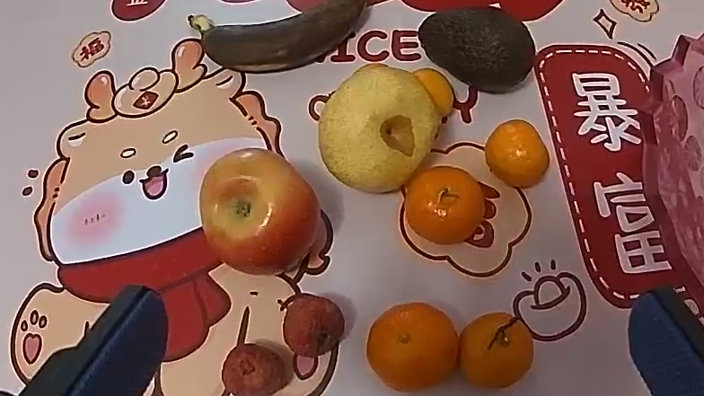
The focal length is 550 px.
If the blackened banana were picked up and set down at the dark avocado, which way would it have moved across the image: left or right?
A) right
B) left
A
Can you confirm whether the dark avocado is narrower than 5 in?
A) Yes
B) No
A
